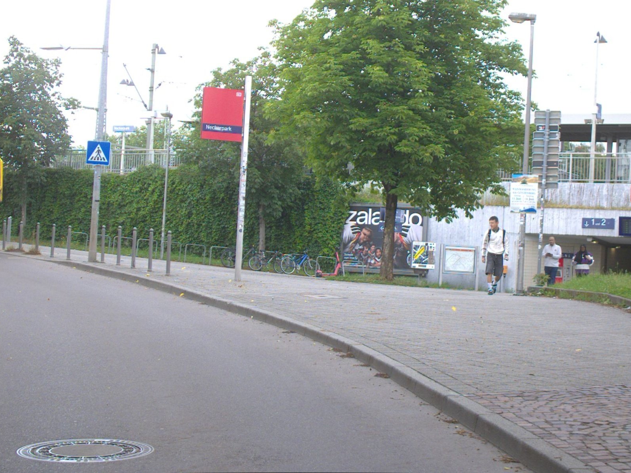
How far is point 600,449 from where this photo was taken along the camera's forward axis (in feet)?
27.0

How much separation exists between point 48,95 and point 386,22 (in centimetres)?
3013

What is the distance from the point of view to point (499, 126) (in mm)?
37381

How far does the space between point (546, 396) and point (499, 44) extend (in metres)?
30.1

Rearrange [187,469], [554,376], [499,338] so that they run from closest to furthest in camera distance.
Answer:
[187,469], [554,376], [499,338]

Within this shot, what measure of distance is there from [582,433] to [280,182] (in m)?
46.2

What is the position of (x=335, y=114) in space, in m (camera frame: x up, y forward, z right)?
(3.22, 35.79, 0.54)

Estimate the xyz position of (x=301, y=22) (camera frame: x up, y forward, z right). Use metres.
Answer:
(5.87, 37.30, -0.40)

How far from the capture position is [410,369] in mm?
12459

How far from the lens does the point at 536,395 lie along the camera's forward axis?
10.7 meters

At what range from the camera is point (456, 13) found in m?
39.6

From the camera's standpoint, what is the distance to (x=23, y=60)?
60649 mm

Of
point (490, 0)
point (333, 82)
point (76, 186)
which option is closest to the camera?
point (333, 82)

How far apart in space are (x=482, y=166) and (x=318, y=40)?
5887 mm

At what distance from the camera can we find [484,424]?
953 cm

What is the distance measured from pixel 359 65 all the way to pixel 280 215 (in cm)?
1955

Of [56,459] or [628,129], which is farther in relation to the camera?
[628,129]

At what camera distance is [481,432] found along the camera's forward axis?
9.48 meters

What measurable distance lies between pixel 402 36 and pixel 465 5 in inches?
140

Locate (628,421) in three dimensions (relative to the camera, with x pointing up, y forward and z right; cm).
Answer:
(-128, 944, 218)

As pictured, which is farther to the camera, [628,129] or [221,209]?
[628,129]

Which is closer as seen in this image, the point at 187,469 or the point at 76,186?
the point at 187,469

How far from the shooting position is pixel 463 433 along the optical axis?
955 centimetres
